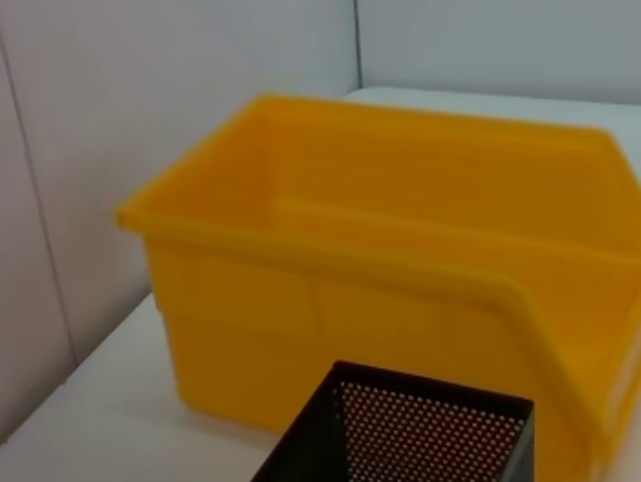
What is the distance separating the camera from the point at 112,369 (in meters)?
0.588

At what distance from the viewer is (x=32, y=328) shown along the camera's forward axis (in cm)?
56.5

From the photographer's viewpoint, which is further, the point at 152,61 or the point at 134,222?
the point at 152,61

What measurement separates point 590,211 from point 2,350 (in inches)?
11.47

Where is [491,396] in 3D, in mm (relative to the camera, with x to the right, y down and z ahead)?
(56, 51, 370)

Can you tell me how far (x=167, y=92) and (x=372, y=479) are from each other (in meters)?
0.318

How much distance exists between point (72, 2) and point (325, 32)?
0.314 metres

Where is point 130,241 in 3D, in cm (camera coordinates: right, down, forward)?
(-10.9, 0.0, 63.8)

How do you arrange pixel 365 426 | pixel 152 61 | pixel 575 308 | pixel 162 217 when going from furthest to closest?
pixel 152 61
pixel 575 308
pixel 162 217
pixel 365 426

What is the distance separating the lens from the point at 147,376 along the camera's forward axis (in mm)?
580

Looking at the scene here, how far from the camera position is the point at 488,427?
0.373 m

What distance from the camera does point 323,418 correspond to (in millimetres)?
381

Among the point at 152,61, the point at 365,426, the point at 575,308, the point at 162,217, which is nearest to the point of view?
the point at 365,426

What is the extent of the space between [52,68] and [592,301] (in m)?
0.286

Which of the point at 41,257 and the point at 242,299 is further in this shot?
the point at 41,257

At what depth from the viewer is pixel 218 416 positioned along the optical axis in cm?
54.3

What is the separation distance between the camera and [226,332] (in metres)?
0.502

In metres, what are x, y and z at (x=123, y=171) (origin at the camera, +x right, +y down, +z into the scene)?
(-0.110, -0.039, 0.621)

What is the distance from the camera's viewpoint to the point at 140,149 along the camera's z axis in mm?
631

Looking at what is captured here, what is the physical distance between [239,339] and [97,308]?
14.4 centimetres

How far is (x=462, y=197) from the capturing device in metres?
0.554

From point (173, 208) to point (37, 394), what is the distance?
0.143 meters

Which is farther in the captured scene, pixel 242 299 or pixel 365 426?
pixel 242 299
